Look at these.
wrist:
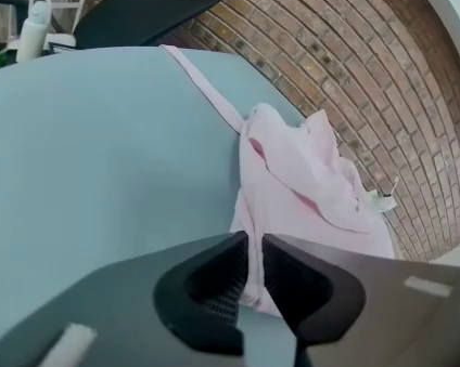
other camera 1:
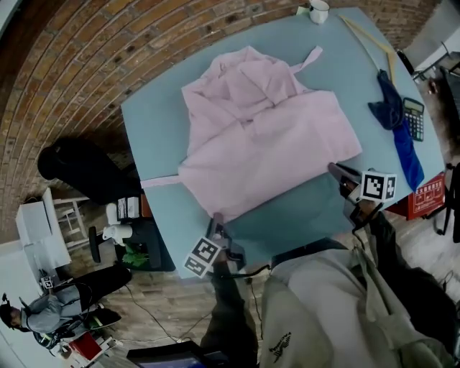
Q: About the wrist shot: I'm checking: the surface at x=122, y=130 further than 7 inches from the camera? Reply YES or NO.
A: NO
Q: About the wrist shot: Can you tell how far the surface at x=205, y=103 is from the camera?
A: 8.2 inches
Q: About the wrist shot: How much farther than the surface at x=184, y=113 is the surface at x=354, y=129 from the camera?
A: 13.1 inches
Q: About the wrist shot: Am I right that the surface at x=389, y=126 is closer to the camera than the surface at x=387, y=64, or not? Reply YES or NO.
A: NO
